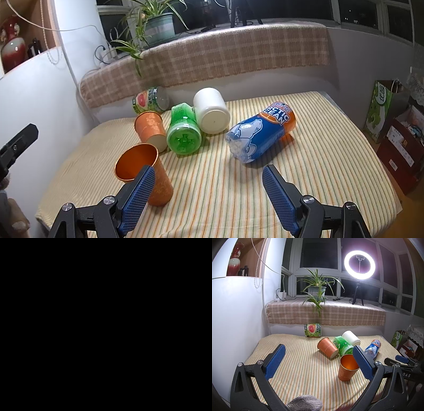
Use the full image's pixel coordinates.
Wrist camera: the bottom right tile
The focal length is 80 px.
Of pixel (338, 313) and pixel (303, 379), the shallower in depth is pixel (303, 379).
The distance between the lens and pixel (259, 328) is 448 mm.
The vector from pixel (338, 313) to pixel (319, 358) has a length of 297 mm.
Pixel (377, 280) appears at a camera distance of 1087 mm.
Pixel (293, 367) and pixel (377, 280) sit about 1742 mm from each other.
A string stretched from pixel (250, 346) to pixel (259, 328) would measure 145 mm.
